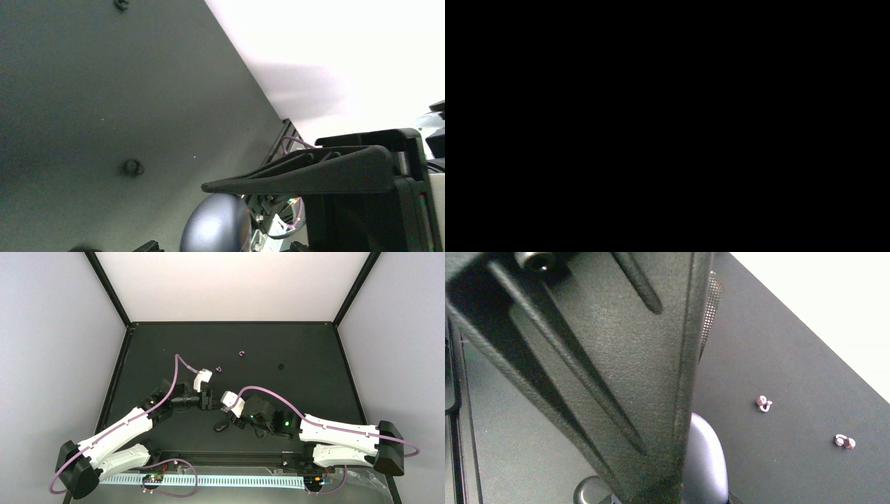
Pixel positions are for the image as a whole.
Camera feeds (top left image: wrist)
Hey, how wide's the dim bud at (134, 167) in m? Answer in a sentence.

A grasp on the dim bud at (134, 167) requires a jaw opening of about 0.026 m.

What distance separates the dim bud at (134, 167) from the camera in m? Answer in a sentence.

From the lens, the dim bud at (134, 167) is about 0.301 m away.

